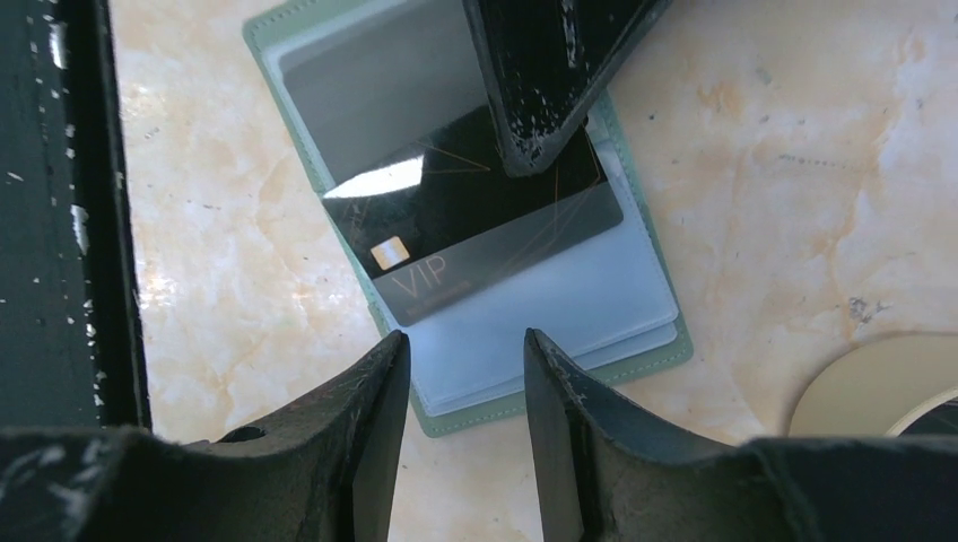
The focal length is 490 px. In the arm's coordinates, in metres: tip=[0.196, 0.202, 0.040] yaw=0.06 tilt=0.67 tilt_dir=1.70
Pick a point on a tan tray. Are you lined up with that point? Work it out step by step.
Tan tray: at (870, 385)
Spot straight below the gripper: (470, 321)
Offset right in the image: about 0.122 m
Offset up in the image: about -0.010 m
Image right, in the arm's axes = (cos(yaw), sin(yaw)) = (cos(0.06), sin(0.06)) = (0.998, 0.060)
Image up, in the arm's axes = (-sin(yaw), cos(yaw)) = (-0.060, 0.998)
Move = offset right * image right + offset up * image up = 0.122 * (0.998, 0.060) + (-0.010) * (-0.060, 0.998) = (0.122, -0.003) m
Target = tip + move = (0.196, 0.202) + (0.122, -0.003) = (0.318, 0.199) m
Distance to move = sqrt(0.122^2 + (-0.003)^2) = 0.122 m
Lined up (within 0.02 m)? 0.122 >= 0.02, so no
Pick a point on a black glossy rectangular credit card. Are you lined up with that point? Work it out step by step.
Black glossy rectangular credit card: at (475, 215)
Spot straight below the gripper: (470, 321)
Offset right in the image: about 0.001 m
Offset up in the image: about 0.037 m
Image right, in the arm's axes = (cos(yaw), sin(yaw)) = (cos(0.06), sin(0.06)) = (0.998, 0.060)
Image up, in the arm's axes = (-sin(yaw), cos(yaw)) = (-0.060, 0.998)
Move = offset right * image right + offset up * image up = 0.001 * (0.998, 0.060) + 0.037 * (-0.060, 0.998) = (-0.001, 0.037) m
Target = tip + move = (0.196, 0.202) + (-0.001, 0.037) = (0.195, 0.239) m
Distance to move = sqrt((-0.001)^2 + 0.037^2) = 0.037 m
Lined up (within 0.02 m)? 0.037 >= 0.02, so no
